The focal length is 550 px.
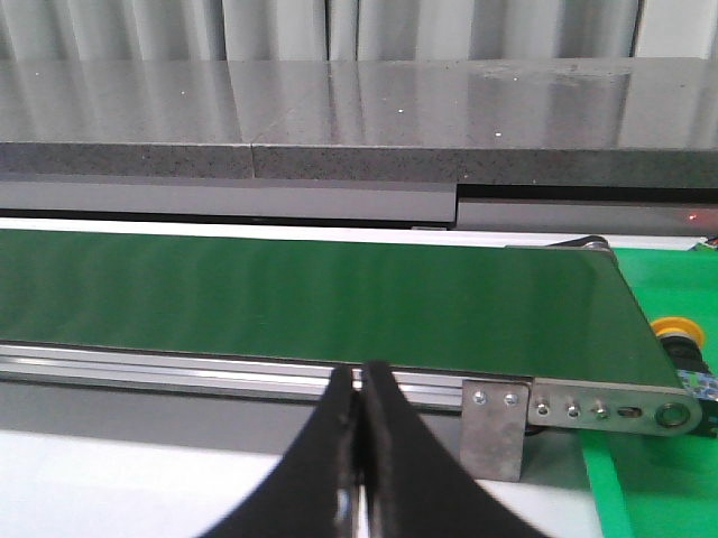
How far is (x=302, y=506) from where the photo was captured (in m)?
0.067

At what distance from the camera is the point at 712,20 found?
995 mm

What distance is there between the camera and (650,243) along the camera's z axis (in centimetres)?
56.8

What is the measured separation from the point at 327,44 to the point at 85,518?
3.296ft

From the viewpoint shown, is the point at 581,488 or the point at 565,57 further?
the point at 565,57

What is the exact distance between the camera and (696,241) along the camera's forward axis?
0.569 meters

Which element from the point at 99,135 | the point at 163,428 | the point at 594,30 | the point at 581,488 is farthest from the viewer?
the point at 594,30

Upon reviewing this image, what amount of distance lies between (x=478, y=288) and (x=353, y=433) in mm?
292

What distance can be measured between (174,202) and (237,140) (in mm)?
112

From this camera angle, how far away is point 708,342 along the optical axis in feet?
1.381

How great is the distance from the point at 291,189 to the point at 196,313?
0.293 m

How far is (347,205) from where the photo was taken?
62.1 centimetres

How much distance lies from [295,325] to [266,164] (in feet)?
0.983

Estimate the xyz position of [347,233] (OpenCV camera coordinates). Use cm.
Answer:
(-0.9, -2.5, 61.3)

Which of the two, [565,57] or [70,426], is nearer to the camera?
[70,426]

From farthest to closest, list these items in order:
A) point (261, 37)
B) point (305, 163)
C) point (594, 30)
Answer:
point (261, 37) → point (594, 30) → point (305, 163)

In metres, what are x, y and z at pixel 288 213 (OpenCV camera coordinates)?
(-0.077, -0.049, 0.634)

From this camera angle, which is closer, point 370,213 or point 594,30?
point 370,213

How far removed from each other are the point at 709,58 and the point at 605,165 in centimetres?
65.5

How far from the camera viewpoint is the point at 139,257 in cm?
42.2

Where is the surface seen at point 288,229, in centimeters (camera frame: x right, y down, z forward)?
(-7.6, -3.1, 63.3)

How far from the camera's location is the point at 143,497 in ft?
1.025

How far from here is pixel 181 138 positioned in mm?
616
